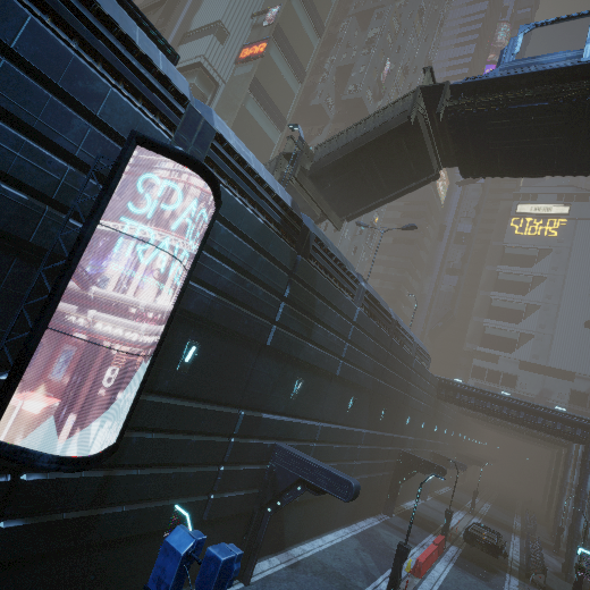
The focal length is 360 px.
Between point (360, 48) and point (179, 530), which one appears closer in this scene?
point (179, 530)

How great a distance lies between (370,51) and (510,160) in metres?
39.8

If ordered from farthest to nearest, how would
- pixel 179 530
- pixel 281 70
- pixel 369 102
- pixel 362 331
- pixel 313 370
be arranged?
pixel 369 102 > pixel 281 70 > pixel 362 331 > pixel 313 370 > pixel 179 530

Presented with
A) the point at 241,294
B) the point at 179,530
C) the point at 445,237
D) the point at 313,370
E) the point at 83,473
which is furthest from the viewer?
the point at 445,237

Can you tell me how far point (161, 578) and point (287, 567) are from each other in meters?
13.4

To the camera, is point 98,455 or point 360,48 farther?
point 360,48

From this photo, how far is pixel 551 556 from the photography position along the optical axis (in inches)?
1256

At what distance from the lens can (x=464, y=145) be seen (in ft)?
55.4

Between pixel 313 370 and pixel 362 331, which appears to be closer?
pixel 313 370

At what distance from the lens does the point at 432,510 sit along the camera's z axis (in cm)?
3403

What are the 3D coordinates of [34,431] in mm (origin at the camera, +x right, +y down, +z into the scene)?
(-5266, 2777, 7468)

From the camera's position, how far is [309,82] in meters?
51.8

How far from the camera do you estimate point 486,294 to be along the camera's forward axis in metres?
76.9

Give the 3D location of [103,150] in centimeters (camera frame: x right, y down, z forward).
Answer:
(-392, -297, 766)

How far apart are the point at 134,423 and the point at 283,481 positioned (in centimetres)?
675

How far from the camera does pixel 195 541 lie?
4.66 metres

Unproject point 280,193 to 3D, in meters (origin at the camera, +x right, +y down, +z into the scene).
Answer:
(-0.50, -3.67, 13.27)

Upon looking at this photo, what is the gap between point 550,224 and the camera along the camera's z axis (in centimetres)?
7252

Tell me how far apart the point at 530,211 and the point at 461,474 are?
180 ft

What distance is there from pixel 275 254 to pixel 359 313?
7554 mm

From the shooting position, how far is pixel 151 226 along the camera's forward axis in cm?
875

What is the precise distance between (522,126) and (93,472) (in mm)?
18977

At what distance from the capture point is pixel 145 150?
27.4ft
